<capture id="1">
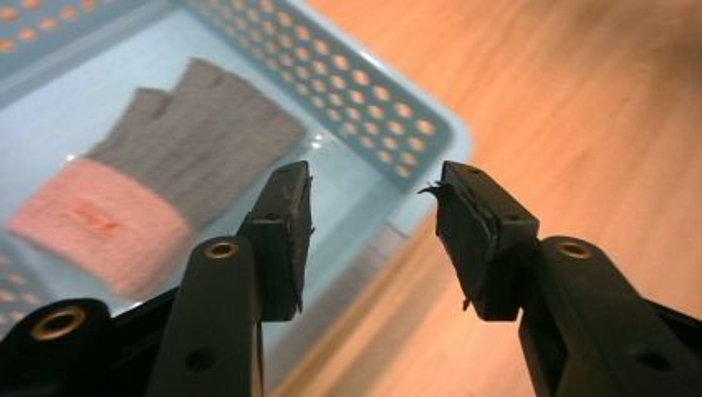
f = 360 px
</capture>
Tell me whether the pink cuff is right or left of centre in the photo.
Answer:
left
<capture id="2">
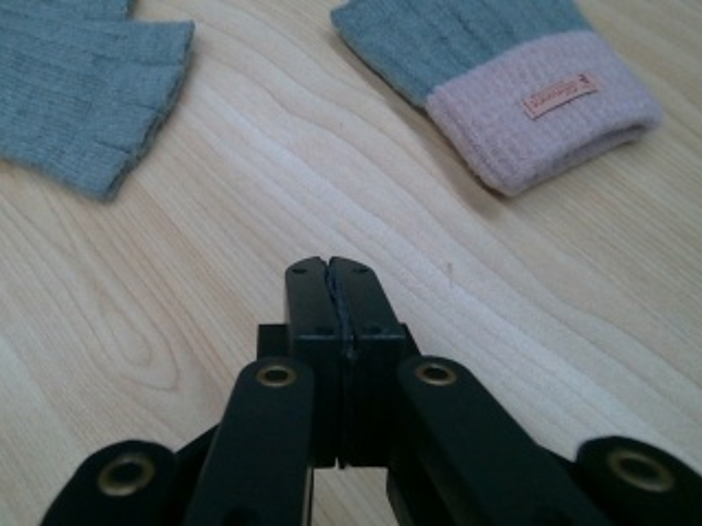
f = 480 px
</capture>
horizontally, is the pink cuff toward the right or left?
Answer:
right
